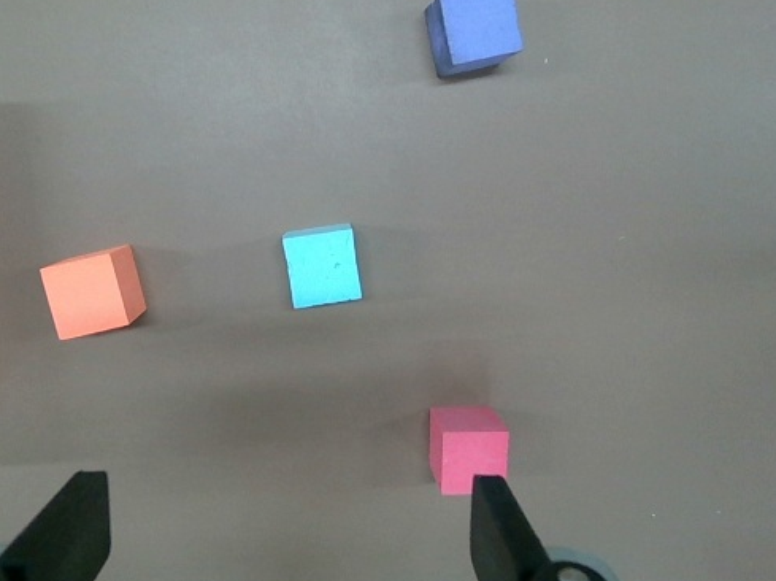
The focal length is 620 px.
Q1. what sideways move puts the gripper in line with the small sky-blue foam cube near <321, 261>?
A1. Right by 0.1 centimetres

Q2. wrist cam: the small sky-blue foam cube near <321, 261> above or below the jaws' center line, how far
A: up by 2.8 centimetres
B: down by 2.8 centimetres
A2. A: up by 2.8 centimetres

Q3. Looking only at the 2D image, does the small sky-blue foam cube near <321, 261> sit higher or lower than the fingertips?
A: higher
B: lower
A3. A: higher

